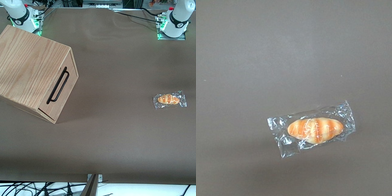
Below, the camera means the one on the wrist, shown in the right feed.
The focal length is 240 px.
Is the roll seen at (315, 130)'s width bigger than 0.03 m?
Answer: yes
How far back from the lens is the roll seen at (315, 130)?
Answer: 0.559 m
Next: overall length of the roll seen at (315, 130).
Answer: 0.132 m
